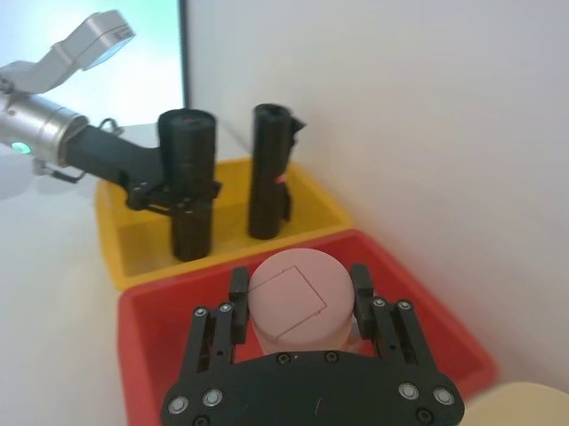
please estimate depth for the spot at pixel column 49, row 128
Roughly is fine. The camera sees the spot at pixel column 49, row 128 at a depth of 0.31 meters.
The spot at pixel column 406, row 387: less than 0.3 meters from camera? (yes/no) yes
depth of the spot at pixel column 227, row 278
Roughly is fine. From the lens, the spot at pixel column 227, row 278 is about 0.30 meters away.
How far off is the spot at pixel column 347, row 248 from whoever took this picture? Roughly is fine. The spot at pixel column 347, row 248 has a depth from the camera of 0.36 meters.
